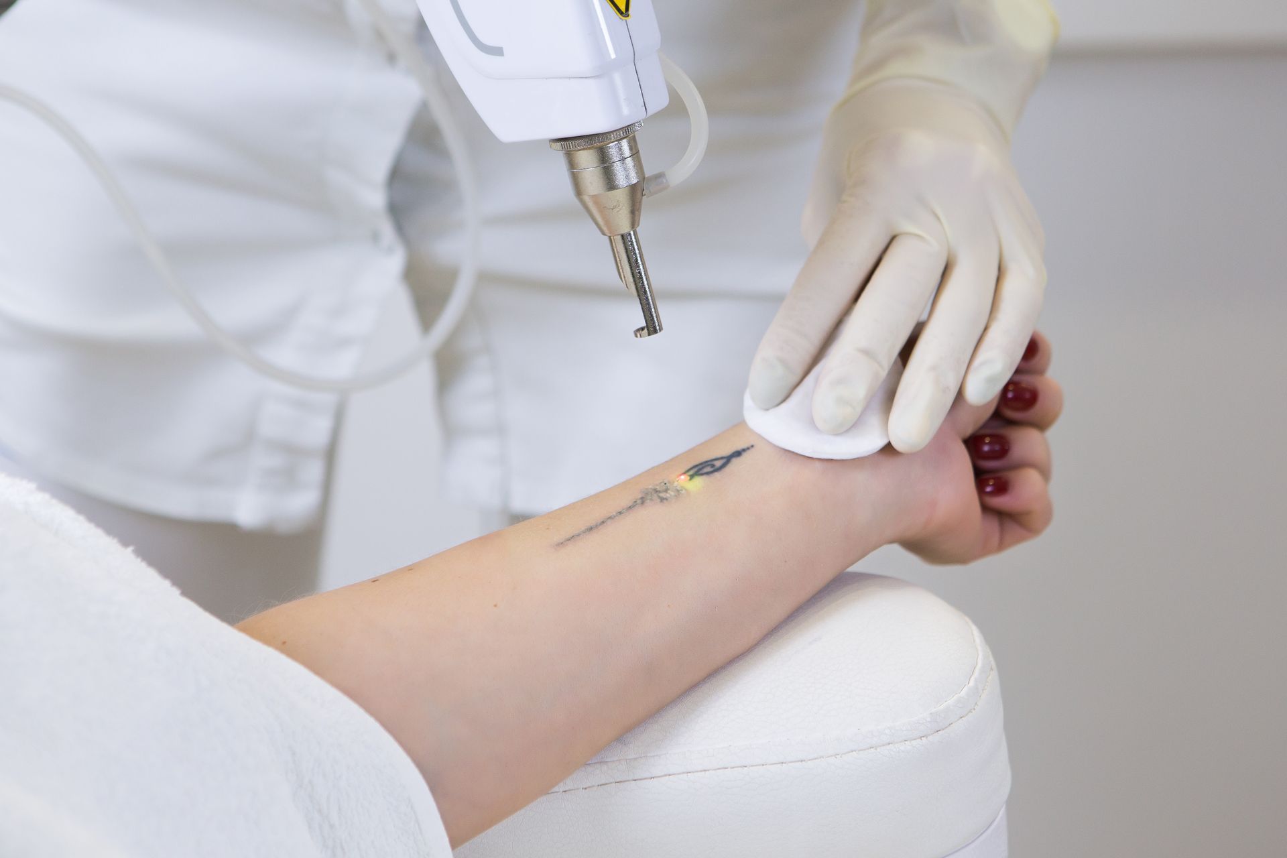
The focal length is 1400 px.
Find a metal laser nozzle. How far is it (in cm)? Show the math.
Location: (614, 205)
Edge pixels: (594, 135), (653, 333)
Size in the image = √((653 − 594)² + (333 − 135)²) = 207 px
True size ≈ 10.0 cm
Depth = focal length × true size ÷ size in the image = 1400 × 10.0 ÷ 207 = 67.6 cm
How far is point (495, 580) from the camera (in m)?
0.719
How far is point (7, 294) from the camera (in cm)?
101.7
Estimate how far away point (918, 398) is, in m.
0.830
